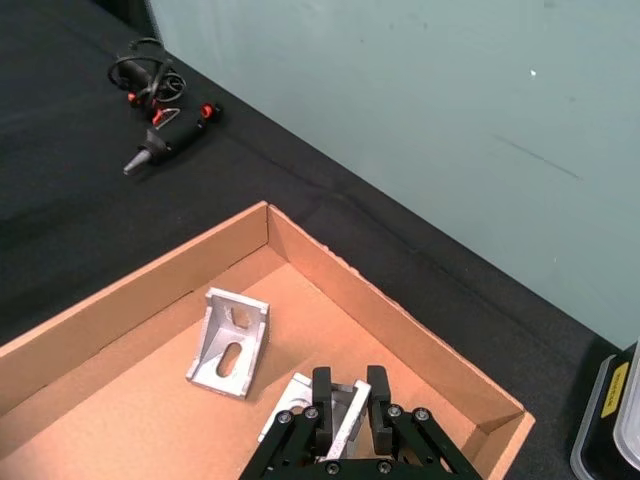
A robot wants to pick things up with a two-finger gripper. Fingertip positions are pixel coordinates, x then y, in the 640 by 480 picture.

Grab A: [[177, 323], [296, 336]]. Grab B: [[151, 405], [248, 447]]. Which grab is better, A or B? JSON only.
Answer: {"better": "A", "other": "misses"}

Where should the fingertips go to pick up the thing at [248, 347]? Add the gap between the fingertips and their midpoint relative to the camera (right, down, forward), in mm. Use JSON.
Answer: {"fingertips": [[183, 336], [277, 365]], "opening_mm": 57, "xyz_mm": [-51, 63, 225]}

